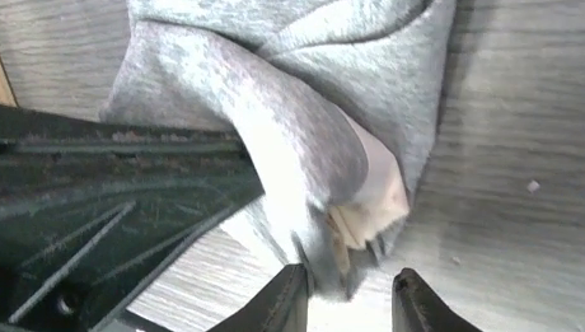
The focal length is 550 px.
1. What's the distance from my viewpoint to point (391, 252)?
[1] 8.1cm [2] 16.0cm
2
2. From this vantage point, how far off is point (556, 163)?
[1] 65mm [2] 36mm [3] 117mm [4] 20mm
3
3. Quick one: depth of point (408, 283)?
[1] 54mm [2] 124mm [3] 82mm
2
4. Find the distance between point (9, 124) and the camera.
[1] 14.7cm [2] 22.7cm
1
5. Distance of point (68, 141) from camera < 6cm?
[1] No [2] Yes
1
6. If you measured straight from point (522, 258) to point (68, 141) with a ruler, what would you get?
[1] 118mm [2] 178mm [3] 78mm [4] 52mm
1
